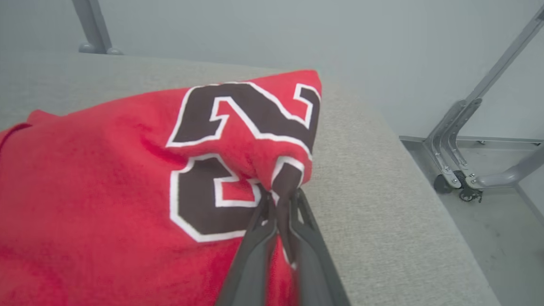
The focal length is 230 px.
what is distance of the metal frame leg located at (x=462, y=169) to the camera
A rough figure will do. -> It's 28 inches away.
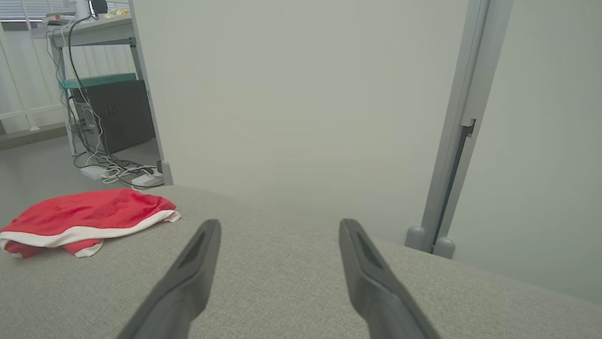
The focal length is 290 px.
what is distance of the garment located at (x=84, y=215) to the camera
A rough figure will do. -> It's 17 inches away.
